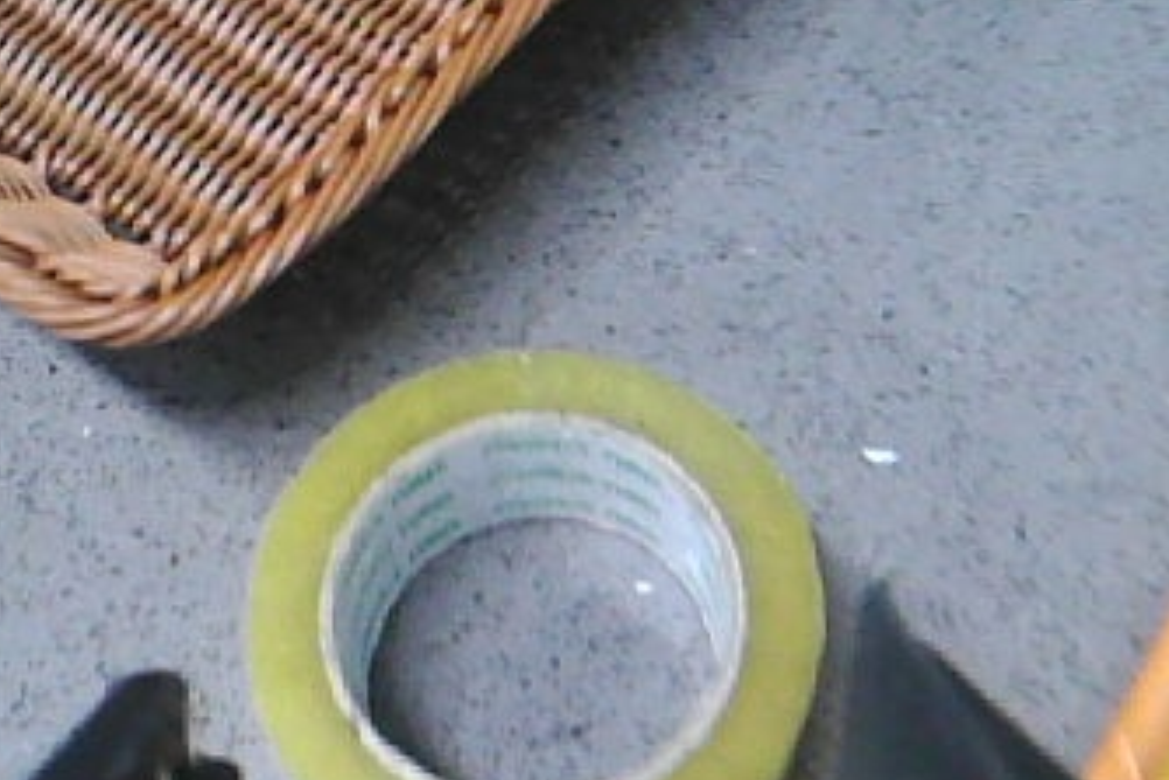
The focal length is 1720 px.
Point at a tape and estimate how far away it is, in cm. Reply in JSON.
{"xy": [509, 438], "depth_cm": 35.2}
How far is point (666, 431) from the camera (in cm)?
34.6
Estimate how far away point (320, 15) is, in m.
0.447
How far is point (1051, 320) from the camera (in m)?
0.404
